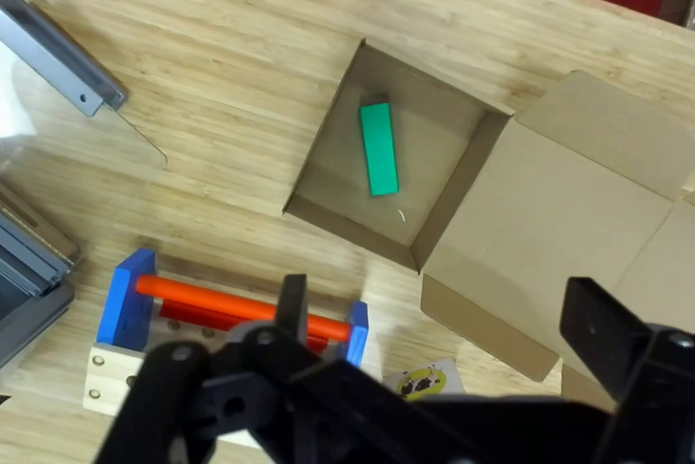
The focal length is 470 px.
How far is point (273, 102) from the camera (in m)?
0.474
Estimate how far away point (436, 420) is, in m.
0.079
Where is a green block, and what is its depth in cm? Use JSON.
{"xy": [374, 113], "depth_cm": 46.0}
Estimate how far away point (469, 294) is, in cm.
44.9
